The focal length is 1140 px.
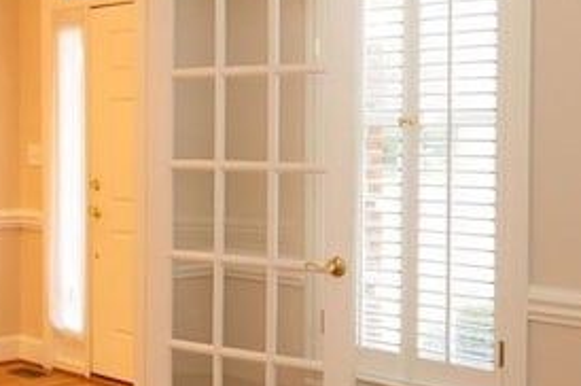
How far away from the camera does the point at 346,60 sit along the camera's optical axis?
161 inches

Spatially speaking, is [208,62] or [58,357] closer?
[208,62]

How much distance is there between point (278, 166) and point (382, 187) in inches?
15.3

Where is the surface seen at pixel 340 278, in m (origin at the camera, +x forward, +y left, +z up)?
(4.12, -0.17, -0.31)

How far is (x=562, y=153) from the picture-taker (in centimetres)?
377

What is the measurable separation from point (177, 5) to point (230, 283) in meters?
1.12

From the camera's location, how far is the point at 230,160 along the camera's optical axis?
4.41 metres

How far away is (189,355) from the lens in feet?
14.8

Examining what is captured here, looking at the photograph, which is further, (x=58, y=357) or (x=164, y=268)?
(x=58, y=357)

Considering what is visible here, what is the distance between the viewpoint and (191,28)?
14.8ft

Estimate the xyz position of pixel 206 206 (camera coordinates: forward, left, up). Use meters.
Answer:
(4.51, 0.33, -0.05)

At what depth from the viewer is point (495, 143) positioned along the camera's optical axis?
12.9 feet

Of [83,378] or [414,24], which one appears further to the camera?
[83,378]

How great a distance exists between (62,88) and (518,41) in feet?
11.6

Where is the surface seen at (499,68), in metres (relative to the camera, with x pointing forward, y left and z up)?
(3.89, -0.69, 0.41)

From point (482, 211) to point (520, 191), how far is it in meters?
0.17

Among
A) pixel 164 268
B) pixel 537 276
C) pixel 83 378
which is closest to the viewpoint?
pixel 537 276

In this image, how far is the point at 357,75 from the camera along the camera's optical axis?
13.4ft

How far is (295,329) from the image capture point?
431 cm

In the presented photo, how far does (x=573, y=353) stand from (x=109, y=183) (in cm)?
333

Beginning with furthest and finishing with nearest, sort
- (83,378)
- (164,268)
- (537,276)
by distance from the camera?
(83,378) > (164,268) > (537,276)

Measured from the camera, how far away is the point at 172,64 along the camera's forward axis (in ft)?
14.7

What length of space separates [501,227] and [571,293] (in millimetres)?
313
